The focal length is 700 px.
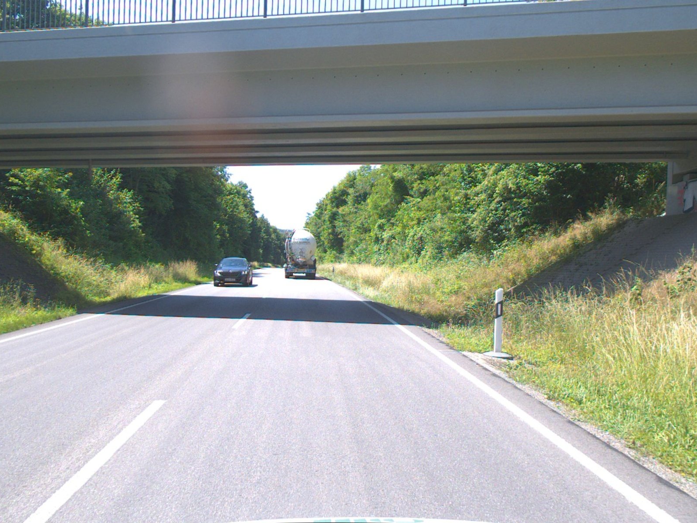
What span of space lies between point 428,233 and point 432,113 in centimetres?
2530

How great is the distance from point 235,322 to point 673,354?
9.99 meters

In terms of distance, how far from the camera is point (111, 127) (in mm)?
19719

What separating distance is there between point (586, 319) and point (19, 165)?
23.6m

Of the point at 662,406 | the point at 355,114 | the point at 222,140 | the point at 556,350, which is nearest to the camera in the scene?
the point at 662,406

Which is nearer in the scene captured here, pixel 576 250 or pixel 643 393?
pixel 643 393

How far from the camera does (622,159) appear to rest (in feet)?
78.0

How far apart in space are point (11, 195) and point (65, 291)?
7.20 m

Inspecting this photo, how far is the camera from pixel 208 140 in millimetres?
21540

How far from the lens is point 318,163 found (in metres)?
25.6

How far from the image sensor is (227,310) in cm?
2035

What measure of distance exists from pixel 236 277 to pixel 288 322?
882 inches

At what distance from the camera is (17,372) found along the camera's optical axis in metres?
9.11

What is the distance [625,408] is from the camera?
23.7 ft

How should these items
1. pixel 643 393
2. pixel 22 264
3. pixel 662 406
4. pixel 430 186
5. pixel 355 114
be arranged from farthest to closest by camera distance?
pixel 430 186, pixel 22 264, pixel 355 114, pixel 643 393, pixel 662 406

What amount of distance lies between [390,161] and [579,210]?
8693 millimetres

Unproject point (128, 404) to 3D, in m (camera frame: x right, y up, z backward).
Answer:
(-2.30, -1.42, -7.30)

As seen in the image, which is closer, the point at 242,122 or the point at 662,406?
the point at 662,406

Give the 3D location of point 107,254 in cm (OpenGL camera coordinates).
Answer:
(-1284, 34, -3715)

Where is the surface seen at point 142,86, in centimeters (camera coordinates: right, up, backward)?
(-588, 475, -1989)

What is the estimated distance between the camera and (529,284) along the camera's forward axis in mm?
24838

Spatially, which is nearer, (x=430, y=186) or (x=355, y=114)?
(x=355, y=114)

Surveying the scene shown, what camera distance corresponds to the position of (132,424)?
6.50 metres
